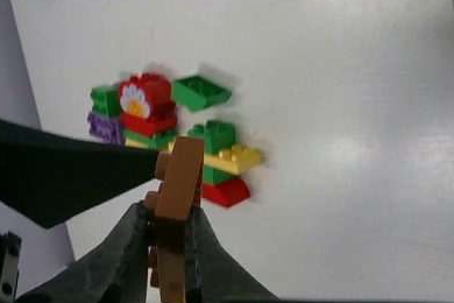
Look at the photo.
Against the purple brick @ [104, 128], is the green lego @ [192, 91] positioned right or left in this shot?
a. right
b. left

a

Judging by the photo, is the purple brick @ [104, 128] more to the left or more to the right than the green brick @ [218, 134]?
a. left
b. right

a

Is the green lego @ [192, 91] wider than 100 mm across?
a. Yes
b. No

b

